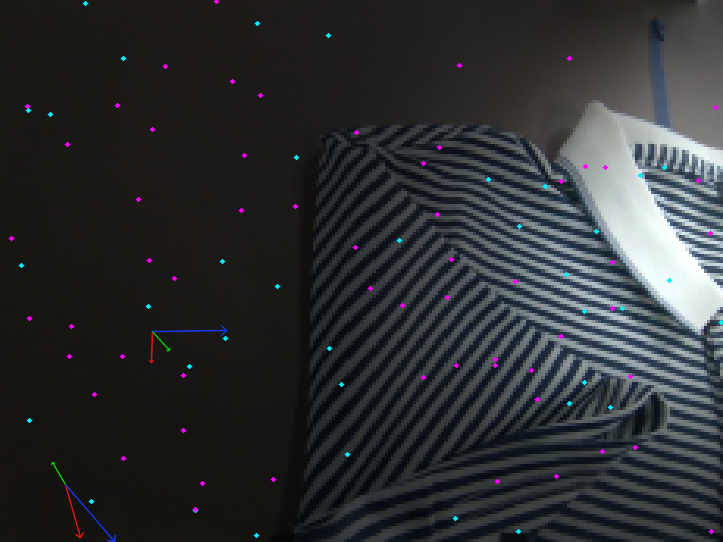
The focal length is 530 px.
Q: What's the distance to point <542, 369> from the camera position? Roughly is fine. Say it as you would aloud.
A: twenty-one centimetres
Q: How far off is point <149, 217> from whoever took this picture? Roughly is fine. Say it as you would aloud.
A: nineteen centimetres
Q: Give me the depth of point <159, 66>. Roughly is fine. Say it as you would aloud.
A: twenty-one centimetres
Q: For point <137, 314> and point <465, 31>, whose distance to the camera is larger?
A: point <465, 31>
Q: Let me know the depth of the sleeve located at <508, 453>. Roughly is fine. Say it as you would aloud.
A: nineteen centimetres
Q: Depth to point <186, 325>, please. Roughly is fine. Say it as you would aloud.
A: eighteen centimetres
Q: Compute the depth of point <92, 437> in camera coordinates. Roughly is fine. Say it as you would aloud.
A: sixteen centimetres
